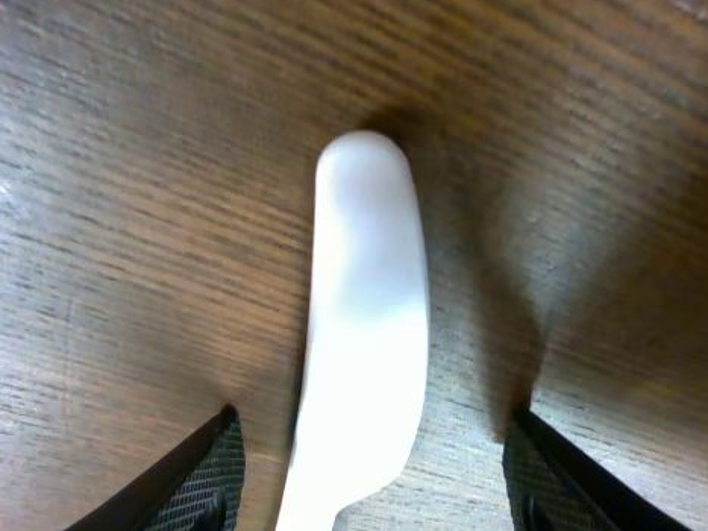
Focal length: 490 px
Check whether the distance from the camera to pixel (290, 407) exceeds 0.067 meters. -> Yes.
Where along the depth axis is pixel (535, 70), counting from the camera (metres)? Roughly is fine. Answer in a sentence. -> It's about 0.06 meters away.
How far is pixel (546, 363) to pixel (281, 208) (metres)? Roughly is fine. Tell me briefly. -> Roughly 0.05 meters in a straight line.
Need depth of pixel (281, 208) from the camera. [metres] Roughly is fine. Tell me briefly. -> 0.07 meters, roughly.
Is the gap between the camera and pixel (581, 483) smaller than 0.1 meters? -> Yes.
